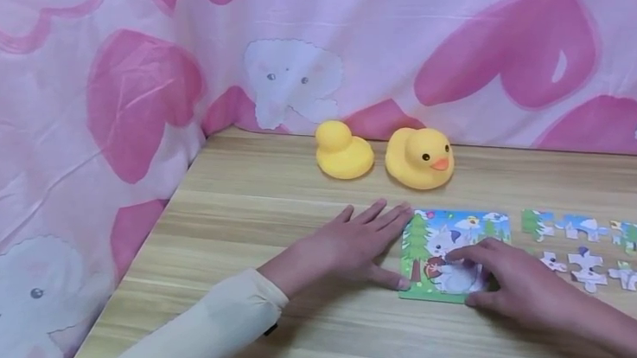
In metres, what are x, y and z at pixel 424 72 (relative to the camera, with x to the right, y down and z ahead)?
(0.155, -0.173, 0.568)

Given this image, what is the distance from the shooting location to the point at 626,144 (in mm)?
576

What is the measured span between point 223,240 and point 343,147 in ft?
0.78

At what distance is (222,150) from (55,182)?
0.30 meters

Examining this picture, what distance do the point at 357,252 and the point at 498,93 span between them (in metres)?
0.34

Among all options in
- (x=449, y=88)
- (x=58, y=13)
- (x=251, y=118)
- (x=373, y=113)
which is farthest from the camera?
(x=251, y=118)

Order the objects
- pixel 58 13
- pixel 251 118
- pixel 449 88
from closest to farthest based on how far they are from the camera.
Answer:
pixel 58 13 < pixel 449 88 < pixel 251 118

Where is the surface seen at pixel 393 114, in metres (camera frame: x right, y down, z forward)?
(0.121, -0.116, 0.635)

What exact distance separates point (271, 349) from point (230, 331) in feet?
0.42

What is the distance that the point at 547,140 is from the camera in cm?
60.8

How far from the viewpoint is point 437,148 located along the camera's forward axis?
55.1 centimetres

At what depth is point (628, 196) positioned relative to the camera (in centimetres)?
54.7

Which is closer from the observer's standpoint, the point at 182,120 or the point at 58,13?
the point at 58,13

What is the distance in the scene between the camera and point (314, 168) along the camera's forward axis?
683 mm

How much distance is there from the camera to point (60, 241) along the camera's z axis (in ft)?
1.61

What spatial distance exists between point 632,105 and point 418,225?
366 mm

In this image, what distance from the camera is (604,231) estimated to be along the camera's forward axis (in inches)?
20.26

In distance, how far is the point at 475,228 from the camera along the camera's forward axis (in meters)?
0.55

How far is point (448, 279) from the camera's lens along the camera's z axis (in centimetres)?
50.9

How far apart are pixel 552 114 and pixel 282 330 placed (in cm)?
51.2

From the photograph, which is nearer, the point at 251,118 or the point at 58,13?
the point at 58,13

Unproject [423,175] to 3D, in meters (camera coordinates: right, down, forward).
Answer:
(0.155, -0.006, 0.583)

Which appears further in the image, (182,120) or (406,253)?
(182,120)
